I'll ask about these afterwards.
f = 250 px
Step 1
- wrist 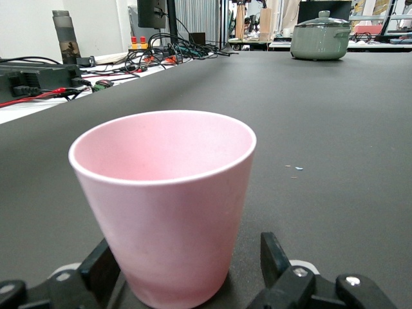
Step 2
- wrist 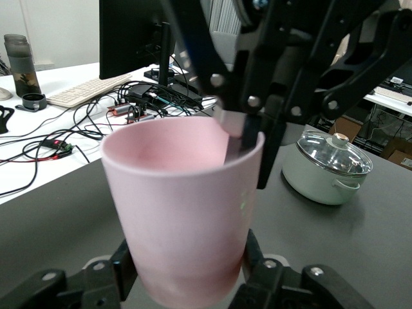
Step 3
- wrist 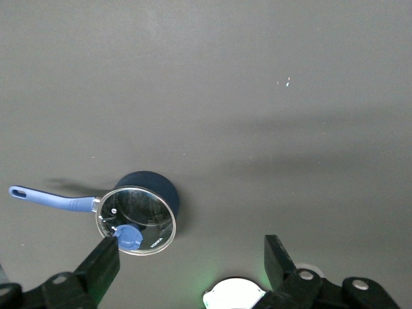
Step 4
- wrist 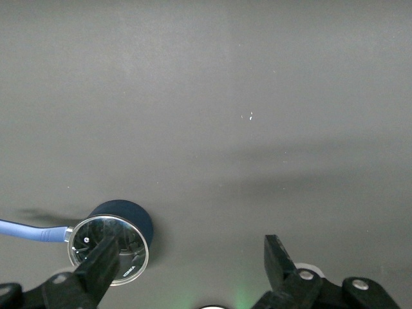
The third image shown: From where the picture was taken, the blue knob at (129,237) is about 523 mm away.
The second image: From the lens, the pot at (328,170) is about 691 mm away.
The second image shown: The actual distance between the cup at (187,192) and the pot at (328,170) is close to 691 mm.
